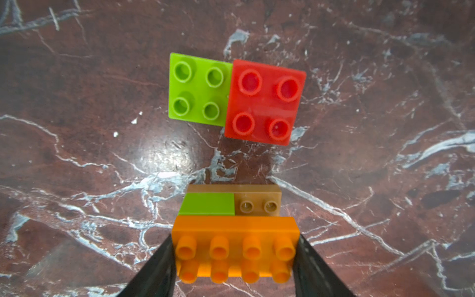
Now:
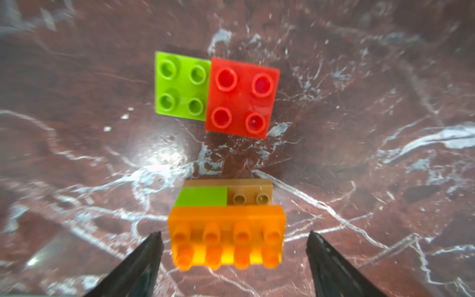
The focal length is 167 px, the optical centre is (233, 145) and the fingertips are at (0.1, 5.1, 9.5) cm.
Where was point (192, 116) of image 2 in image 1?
[208, 121]
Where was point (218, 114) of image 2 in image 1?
[240, 120]
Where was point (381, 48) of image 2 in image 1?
[404, 48]
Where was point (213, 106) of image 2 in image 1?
[235, 111]
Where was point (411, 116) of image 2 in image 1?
[433, 119]
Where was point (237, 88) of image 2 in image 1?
[261, 92]
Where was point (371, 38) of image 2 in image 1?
[395, 39]
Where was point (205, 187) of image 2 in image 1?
[210, 193]
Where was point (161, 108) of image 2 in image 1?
[175, 113]
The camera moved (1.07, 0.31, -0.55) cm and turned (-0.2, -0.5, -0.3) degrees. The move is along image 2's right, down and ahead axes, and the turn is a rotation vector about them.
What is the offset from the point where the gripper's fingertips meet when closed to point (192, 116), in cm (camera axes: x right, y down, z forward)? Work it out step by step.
In image 1: (208, 121)
Lens distortion: small
Corrected for the turn = (208, 121) rotated by (0.2, 0.5, 0.3) degrees = (210, 120)
Disparity in x = 210 − 192 = 18 px
Pixels from centre = 210 − 233 = -23 px
Depth = (focal length × move right − pixels from centre × move ahead) / disparity = (167 × 1.07 − (-23) × (-0.55)) / 18 = (178.69 − 12.65) / 18 = 166.04 / 18 = 9.2 cm
Right of the camera = (x − centre x) × depth / focal length = (192 − 233) × 9.2 / 167 = -2.3 cm
Down from the camera = (y − centre y) × depth / focal length = (116 − 145) × 9.2 / 167 = -1.6 cm
From the fingertips = (right, down, depth) − fingertips = (-2.3, -1.6, 9.2) − (0.1, 5.1, 9.5) = (-2.4, -6.7, -0.3) cm
Between the fingers? no
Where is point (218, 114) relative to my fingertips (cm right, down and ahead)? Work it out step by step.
In image 1: (240, 120)
Lens distortion: small
Corrected for the turn = (240, 120) rotated by (0.2, 0.5, 0.3) degrees = (242, 119)
Disparity in x = 242 − 218 = 24 px
Pixels from centre = 242 − 233 = 9 px
Depth = (focal length × move right − pixels from centre × move ahead) / disparity = (167 × 1.07 − 9 × (-0.55)) / 24 = (178.69 − (-4.95)) / 24 = 183.64 / 24 = 7.7 cm
Right of the camera = (x − centre x) × depth / focal length = (218 − 233) × 7.7 / 167 = -0.7 cm
Down from the camera = (y − centre y) × depth / focal length = (114 − 145) × 7.7 / 167 = -1.4 cm
From the fingertips = (right, down, depth) − fingertips = (-0.7, -1.4, 7.7) − (0.1, 5.1, 9.5) = (-0.8, -6.5, -1.8) cm
Between the fingers? no
